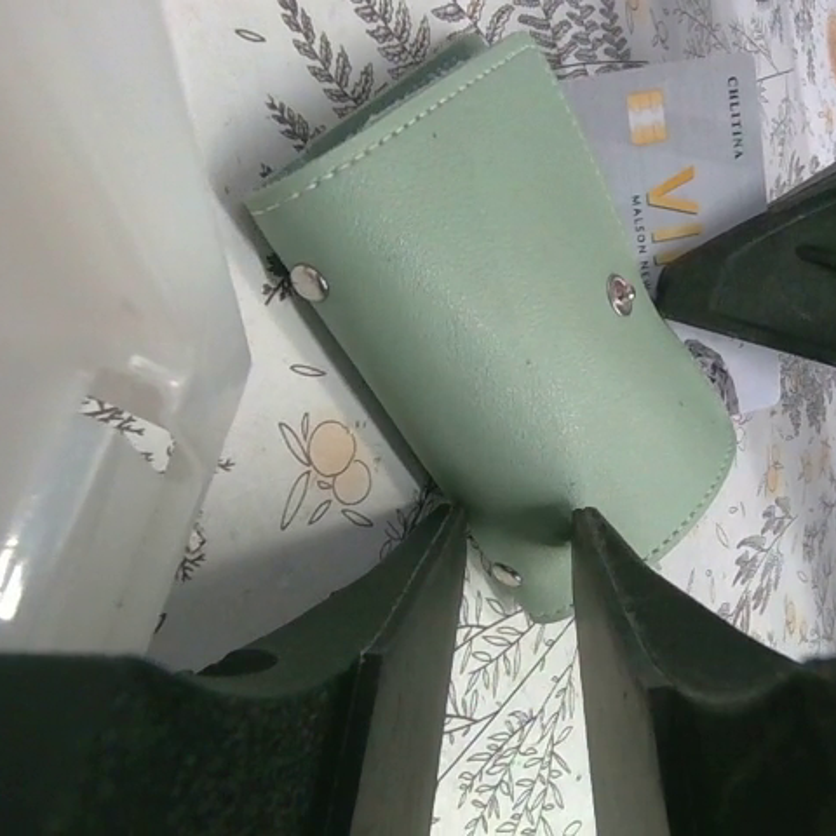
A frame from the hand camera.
**Question:** How deep is the white credit card relative to the fingertips, in the gripper's pointing direction?
**Answer:** 3.2 inches

**Question:** Is the white credit card positioned to the left or right of the gripper in this frame?
**Answer:** Right

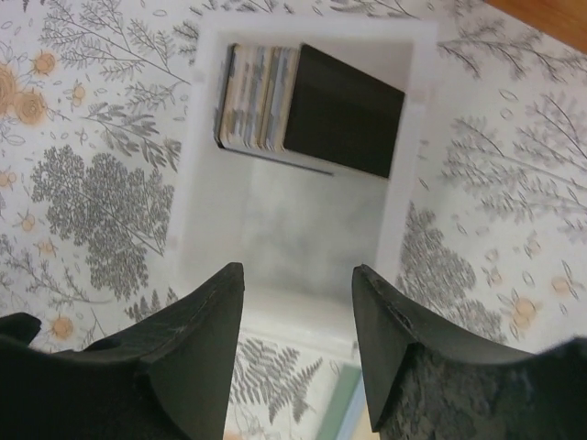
**Question:** How deep is the card holder near x=307, y=115 relative to the fingertips, in the gripper's pointing direction?
**Answer:** 3.6 inches

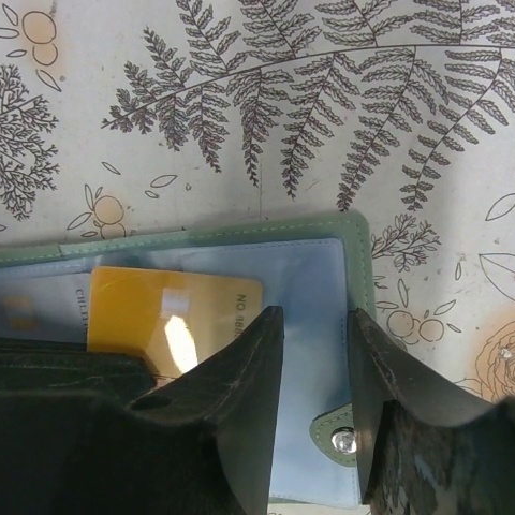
**Question:** How deep is the card holder near x=304, y=254 relative to the fingertips, in the gripper's pointing direction?
**Answer:** 0.7 inches

